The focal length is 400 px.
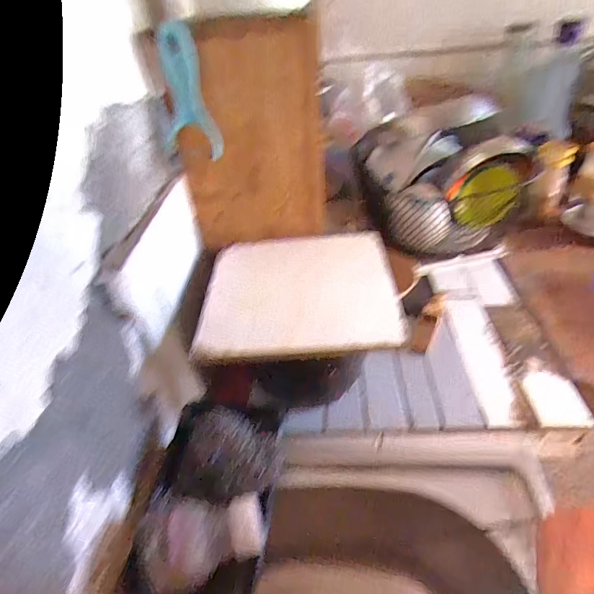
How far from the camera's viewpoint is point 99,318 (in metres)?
0.328

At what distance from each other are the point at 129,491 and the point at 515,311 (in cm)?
55.2

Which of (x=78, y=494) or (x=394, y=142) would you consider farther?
(x=394, y=142)

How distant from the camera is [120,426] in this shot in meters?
0.357

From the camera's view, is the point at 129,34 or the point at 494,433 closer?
the point at 129,34

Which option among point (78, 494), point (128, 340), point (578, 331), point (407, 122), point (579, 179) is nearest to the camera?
point (78, 494)

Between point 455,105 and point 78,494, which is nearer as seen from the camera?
point 78,494

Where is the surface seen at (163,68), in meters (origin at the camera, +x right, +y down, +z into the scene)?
(-0.134, -0.229, 0.404)

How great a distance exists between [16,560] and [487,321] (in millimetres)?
577

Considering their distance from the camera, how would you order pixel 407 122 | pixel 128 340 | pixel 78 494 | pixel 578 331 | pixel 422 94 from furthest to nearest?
1. pixel 422 94
2. pixel 407 122
3. pixel 578 331
4. pixel 128 340
5. pixel 78 494

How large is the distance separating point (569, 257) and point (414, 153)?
314mm

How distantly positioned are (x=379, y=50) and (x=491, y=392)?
3.113 ft

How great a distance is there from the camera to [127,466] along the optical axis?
14.27 inches

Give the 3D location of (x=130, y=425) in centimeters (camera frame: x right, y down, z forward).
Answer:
(-15.5, 11.9, 37.3)

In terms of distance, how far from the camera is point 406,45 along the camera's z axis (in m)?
1.019

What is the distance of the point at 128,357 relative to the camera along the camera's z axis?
0.372m

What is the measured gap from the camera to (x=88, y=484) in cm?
30.8

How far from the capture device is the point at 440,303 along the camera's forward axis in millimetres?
615

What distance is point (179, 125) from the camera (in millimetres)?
435

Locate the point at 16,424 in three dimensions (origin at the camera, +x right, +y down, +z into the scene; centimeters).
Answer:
(-16.5, 7.5, 23.6)

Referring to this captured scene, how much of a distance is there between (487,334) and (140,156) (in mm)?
497

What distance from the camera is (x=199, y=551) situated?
0.307 meters

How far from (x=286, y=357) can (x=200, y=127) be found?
261mm
